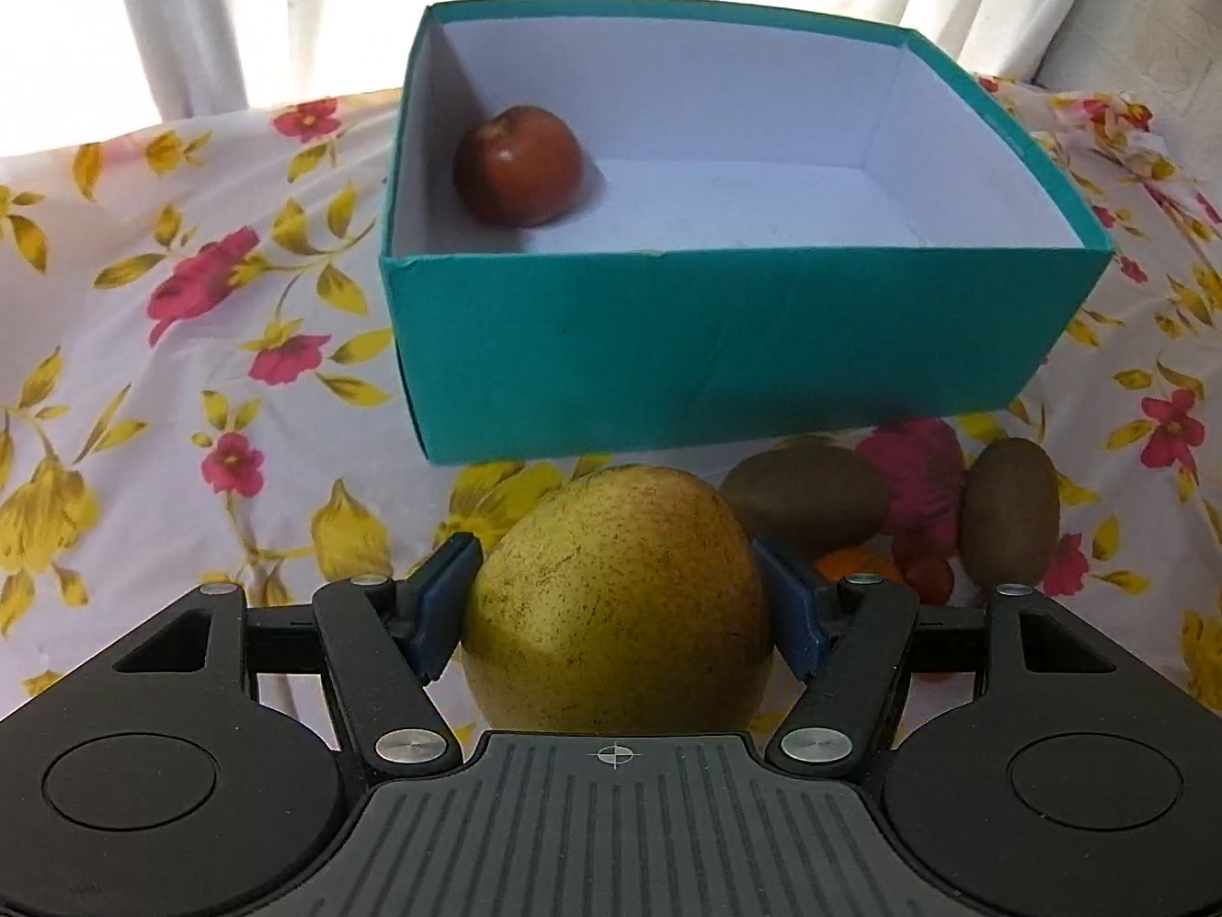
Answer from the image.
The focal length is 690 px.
Is the width of the smooth dark-red apple over 8.9 centimetres? Write 1 for yes and 0 for no.
0
To bring the smooth dark-red apple to the teal cardboard box at column 749, row 344, should the robot move it toward the left or the right side of the image?
Right
With respect to the image's vertical axis, is the speckled yellow-green pear displaced down or up from the smooth dark-red apple?
Down
Is the speckled yellow-green pear closer to the camera or farther from it than the smooth dark-red apple?
Closer
To put the smooth dark-red apple at the teal cardboard box at column 749, row 344, which way in the frame must it move? Answer with up or down.
Down
Is the speckled yellow-green pear at a larger or smaller distance from the camera than the teal cardboard box at column 749, row 344? Say farther or closer.
Closer
